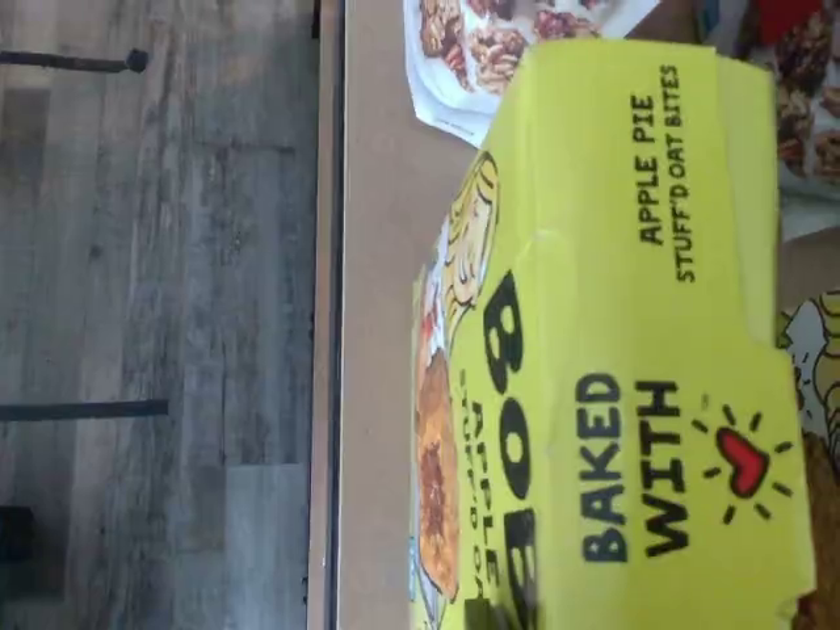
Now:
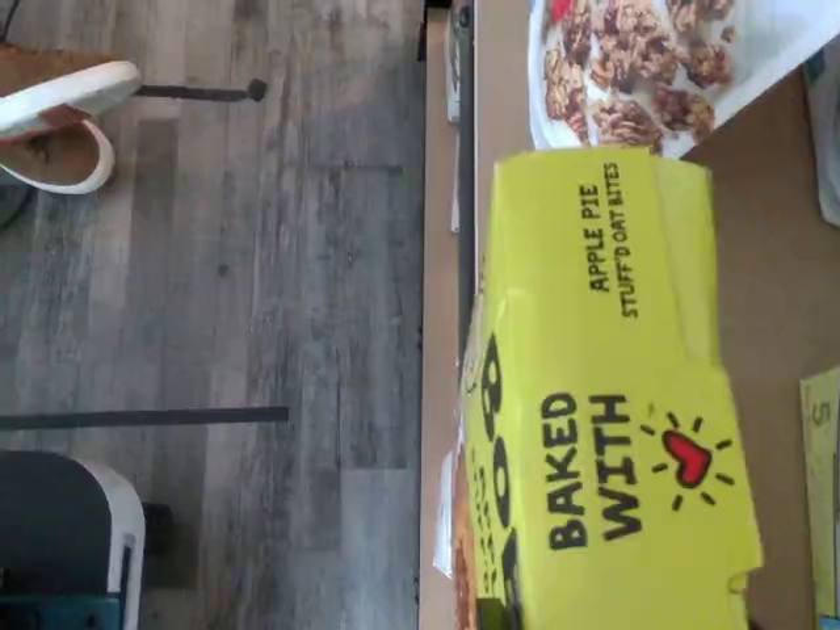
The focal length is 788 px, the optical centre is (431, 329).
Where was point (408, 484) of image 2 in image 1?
[298, 480]
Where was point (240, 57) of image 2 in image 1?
[119, 25]
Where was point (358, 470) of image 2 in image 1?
[245, 466]
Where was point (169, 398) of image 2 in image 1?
[34, 391]
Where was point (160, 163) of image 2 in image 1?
[27, 135]
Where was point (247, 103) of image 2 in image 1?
[126, 74]
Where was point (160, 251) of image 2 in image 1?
[25, 230]
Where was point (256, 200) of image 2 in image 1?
[134, 177]
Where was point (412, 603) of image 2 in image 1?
[301, 604]
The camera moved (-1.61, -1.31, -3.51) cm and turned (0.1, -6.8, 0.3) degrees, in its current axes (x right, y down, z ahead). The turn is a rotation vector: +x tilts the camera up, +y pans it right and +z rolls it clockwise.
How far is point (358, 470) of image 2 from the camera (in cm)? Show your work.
In image 1: (245, 466)
Lens distortion: small
Corrected for the turn = (245, 466) rotated by (-0.1, 6.8, -0.3) degrees = (342, 465)
Shift in x = 342 − 358 = -16 px
Pixels from centre = 342 − 431 = -89 px
Depth = (focal length × move right − pixels from centre × move ahead) ÷ shift = (788 × (-1.61) − (-89) × (-3.51)) ÷ (-16) = (-1268.68 − 312.39) ÷ (-16) = -1581.07 ÷ (-16) = 98.8 cm
